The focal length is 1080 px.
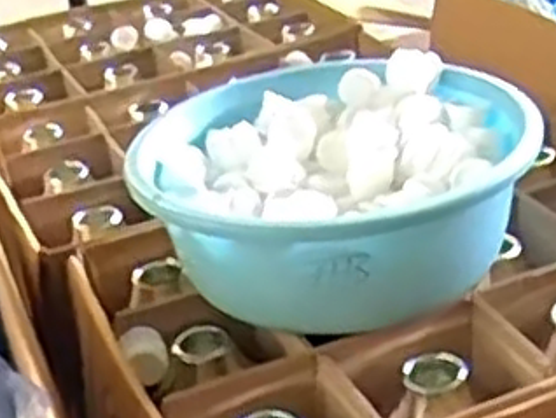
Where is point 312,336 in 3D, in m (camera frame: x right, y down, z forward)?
(0.029, 0.109, 0.922)

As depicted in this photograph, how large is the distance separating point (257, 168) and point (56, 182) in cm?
39.3

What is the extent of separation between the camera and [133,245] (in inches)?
43.34

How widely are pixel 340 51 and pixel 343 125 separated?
598mm

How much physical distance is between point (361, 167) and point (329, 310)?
15.9cm

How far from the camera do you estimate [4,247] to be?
1165 millimetres

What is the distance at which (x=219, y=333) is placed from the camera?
965 millimetres

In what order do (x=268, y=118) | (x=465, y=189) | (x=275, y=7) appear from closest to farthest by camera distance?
1. (x=465, y=189)
2. (x=268, y=118)
3. (x=275, y=7)

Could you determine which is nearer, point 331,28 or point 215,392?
point 215,392

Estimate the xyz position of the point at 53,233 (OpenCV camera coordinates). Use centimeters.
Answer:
(-24.8, 2.7, 121.1)

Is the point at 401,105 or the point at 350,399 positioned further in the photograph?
the point at 401,105

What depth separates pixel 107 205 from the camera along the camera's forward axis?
1.223m

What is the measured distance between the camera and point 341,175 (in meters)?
1.000

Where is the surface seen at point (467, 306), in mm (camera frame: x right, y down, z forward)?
(169, 87, 957)

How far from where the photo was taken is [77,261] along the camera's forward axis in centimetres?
110.6

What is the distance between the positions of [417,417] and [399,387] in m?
0.029

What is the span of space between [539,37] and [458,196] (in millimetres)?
554

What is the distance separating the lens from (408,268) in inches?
34.95

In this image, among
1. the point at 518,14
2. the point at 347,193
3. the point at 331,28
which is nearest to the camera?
the point at 347,193

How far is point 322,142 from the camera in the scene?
104.5 cm

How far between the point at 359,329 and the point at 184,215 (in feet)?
0.582

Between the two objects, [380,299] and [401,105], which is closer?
[380,299]

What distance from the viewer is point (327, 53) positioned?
5.351ft
